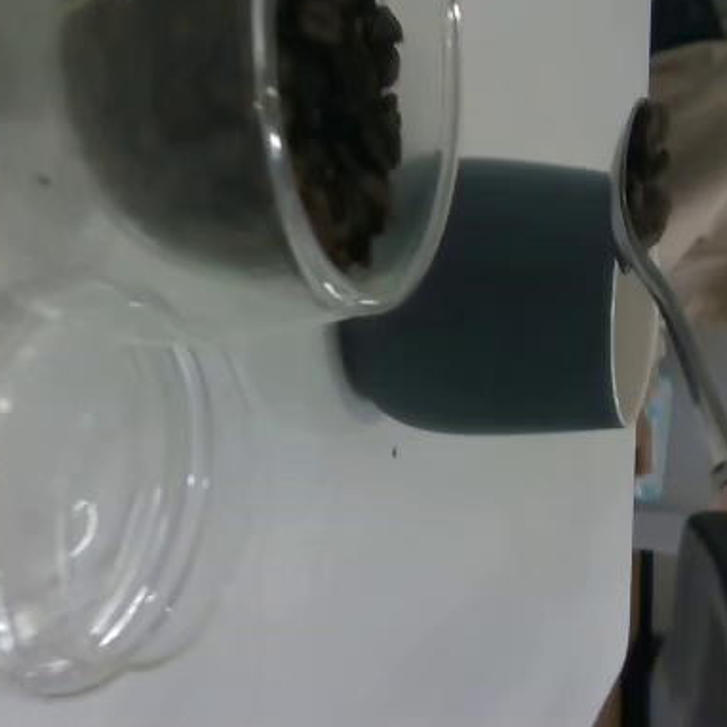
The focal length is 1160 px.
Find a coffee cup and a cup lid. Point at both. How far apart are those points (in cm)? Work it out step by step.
Coffee cup: pixel (505, 303), depth ≈ 34.0 cm
Cup lid: pixel (67, 503), depth ≈ 25.0 cm
Difference across the image ≈ 11.5 cm
Depth difference = 34.0 − 25.0 = 9.0 cm
Straight-line distance = √(difference across the image² + depth difference²) = √(11.5² + 9.0²) = 14.6 cm
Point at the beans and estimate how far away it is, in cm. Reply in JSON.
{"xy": [334, 54], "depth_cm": 20.4}
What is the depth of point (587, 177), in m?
0.36
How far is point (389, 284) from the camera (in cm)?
20.3
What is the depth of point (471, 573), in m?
0.53
